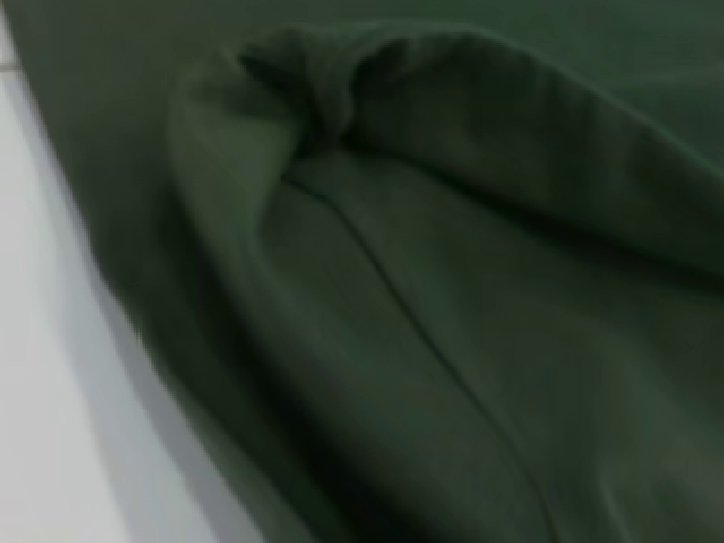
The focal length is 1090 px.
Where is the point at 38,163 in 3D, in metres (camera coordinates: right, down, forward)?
(-0.083, -0.028, 0.287)

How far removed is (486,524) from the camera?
0.228 m

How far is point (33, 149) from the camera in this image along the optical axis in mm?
290

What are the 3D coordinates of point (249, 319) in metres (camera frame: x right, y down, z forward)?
(-0.026, 0.011, 0.254)

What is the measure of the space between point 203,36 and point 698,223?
155mm

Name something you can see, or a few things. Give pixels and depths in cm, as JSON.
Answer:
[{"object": "folded sleeve ridge", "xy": [568, 153], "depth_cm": 28.5}]

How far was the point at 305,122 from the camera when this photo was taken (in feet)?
0.942

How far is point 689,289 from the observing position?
0.294 metres

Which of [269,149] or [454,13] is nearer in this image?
[269,149]

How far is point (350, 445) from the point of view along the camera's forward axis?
0.236 m

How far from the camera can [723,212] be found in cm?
29.0

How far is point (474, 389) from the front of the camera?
0.827 feet

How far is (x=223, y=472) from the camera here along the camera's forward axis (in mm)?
228

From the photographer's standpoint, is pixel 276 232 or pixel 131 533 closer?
pixel 131 533

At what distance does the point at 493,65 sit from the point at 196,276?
0.091m

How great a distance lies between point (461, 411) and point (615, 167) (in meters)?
0.084

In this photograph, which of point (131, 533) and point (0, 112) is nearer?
point (131, 533)

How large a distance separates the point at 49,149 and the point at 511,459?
145mm
